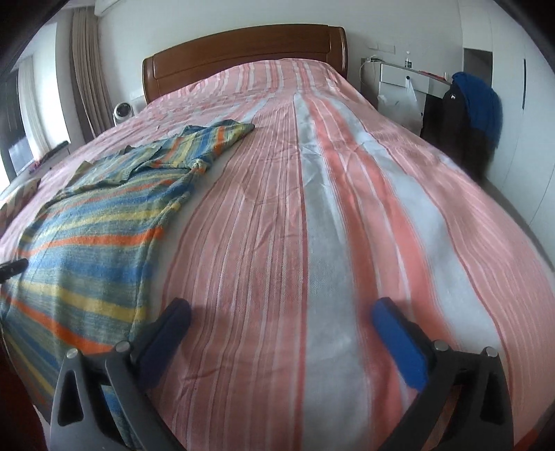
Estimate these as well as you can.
How far from the camera would you say the brown wooden headboard at (243, 56) is? Round it. Tell me briefly. Not visible? Then just say "None". 1.06 meters or so.
